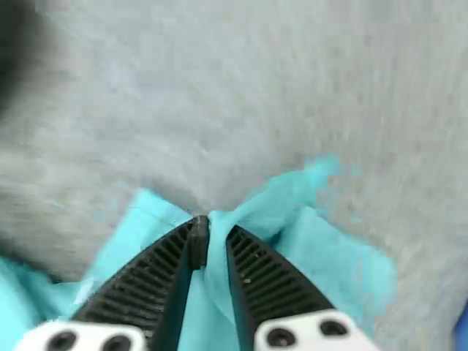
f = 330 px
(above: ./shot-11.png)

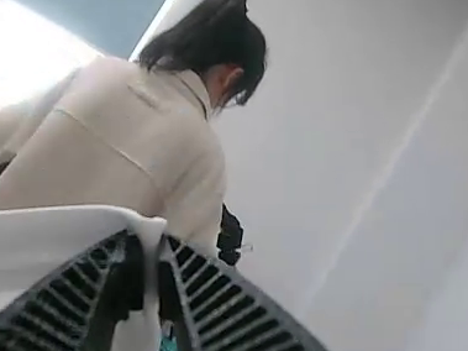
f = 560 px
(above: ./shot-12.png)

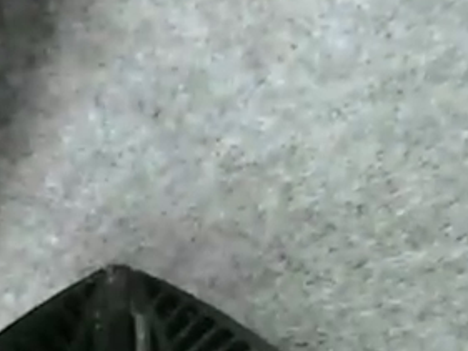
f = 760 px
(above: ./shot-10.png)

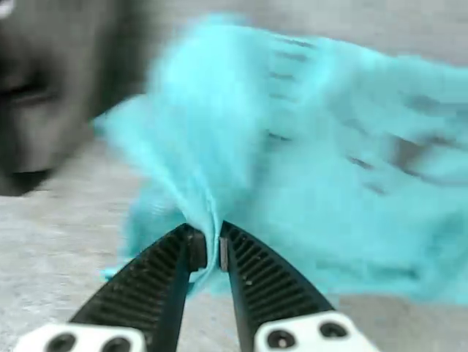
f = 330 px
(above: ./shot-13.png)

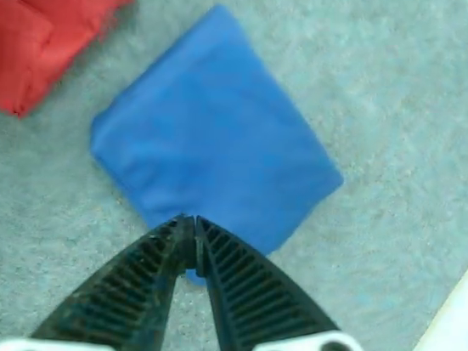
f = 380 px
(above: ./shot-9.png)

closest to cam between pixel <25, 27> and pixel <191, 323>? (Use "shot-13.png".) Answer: pixel <25, 27>
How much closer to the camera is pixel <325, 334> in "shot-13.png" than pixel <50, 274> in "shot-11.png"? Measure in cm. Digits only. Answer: 14
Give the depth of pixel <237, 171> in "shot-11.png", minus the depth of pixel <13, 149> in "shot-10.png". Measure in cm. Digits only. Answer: 11
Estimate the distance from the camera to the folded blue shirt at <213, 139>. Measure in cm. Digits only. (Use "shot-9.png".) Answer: 28
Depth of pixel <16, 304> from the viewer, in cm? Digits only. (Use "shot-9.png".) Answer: 27
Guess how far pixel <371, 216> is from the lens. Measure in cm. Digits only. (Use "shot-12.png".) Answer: 168
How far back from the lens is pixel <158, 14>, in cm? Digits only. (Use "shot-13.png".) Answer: 15
